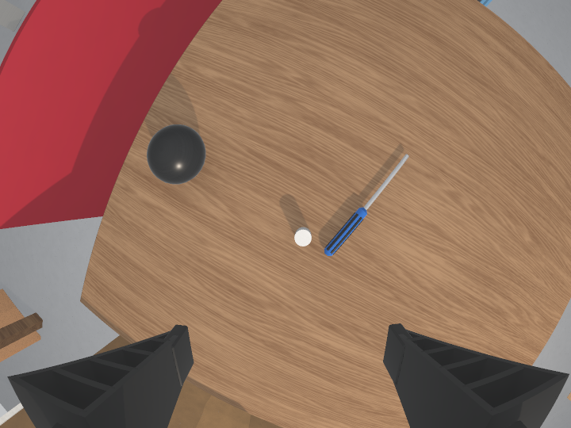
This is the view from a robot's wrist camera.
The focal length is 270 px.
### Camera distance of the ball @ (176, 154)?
9.8 inches.

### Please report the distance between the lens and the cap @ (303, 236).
11.3 inches.

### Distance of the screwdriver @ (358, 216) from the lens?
11.5 inches.

